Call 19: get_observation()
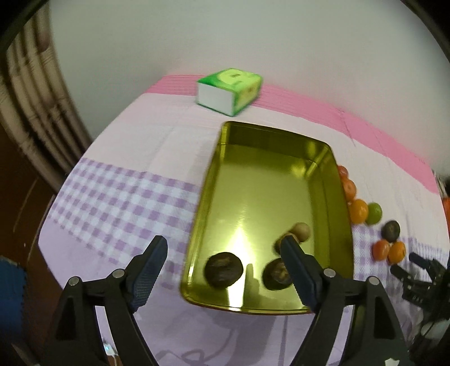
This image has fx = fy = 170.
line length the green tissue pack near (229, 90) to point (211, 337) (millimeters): 372
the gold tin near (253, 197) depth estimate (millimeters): 228
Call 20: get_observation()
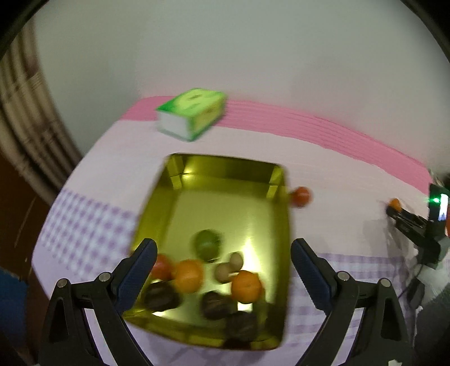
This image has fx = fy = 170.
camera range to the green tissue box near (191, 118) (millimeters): 296
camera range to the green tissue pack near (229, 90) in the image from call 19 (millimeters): 283
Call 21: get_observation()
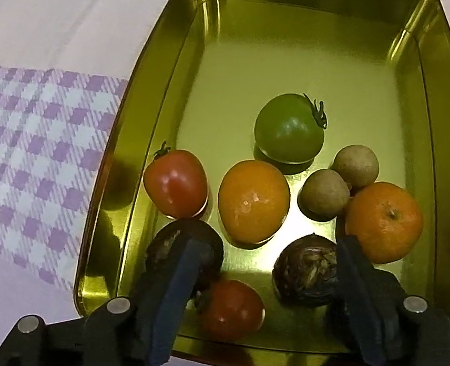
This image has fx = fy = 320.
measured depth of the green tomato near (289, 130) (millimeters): 154
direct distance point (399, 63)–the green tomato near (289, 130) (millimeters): 116
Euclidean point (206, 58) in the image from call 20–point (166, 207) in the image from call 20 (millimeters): 400
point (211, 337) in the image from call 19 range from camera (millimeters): 135
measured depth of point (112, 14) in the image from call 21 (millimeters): 231
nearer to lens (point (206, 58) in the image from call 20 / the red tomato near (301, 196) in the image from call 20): red tomato near (301, 196) in the image from call 20
